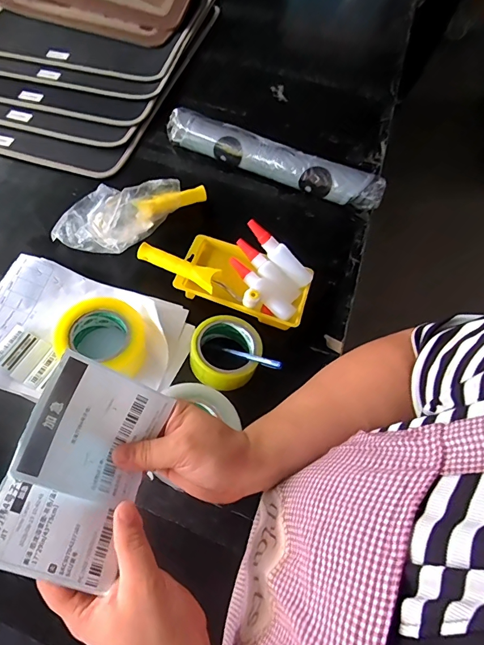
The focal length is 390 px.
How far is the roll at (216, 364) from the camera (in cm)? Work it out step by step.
Edges: (226, 315), (226, 391)
Real size ≈ 11.1 cm
Size in the image = 391 - 315 = 76 px
Distance from the camera = focal length * real size / size in the image = 390 * 11.1 / 76 = 57.0 cm
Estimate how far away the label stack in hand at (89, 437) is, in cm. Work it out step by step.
Edges: (112, 370), (59, 493)
Real size ≈ 10.6 cm
Size in the image = sqrt((112 - 59)^2 + (493 - 370)^2) = 134 px
Distance from the camera = focal length * real size / size in the image = 390 * 10.6 / 134 = 30.9 cm
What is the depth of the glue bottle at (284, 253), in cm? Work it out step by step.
Edges: (247, 223), (311, 282)
Real size ≈ 13.7 cm
Size in the image = sqrt((311 - 247)^2 + (282 - 223)^2) = 87 px
Distance from the camera = focal length * real size / size in the image = 390 * 13.7 / 87 = 61.4 cm
